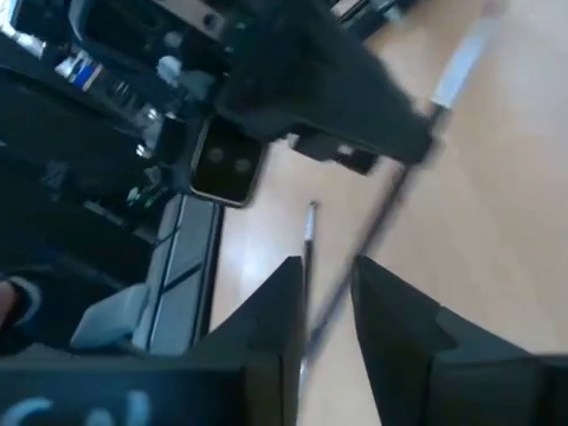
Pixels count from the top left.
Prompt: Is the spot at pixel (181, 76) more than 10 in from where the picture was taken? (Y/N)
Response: N.

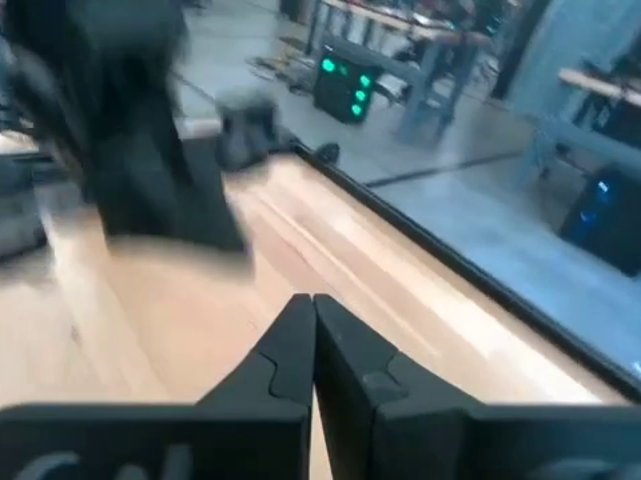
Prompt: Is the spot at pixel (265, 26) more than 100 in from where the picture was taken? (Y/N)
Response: Y.

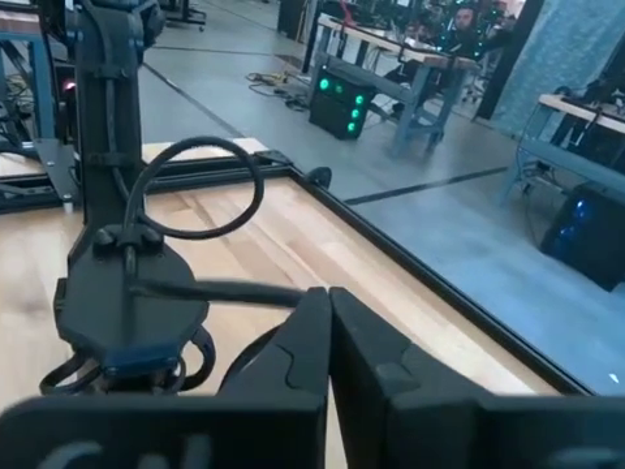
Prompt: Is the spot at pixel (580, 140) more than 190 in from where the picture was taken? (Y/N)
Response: N.

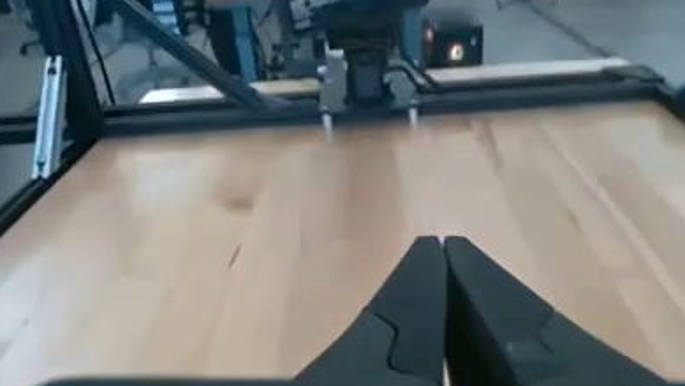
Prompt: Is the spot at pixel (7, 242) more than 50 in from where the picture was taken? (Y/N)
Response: N.

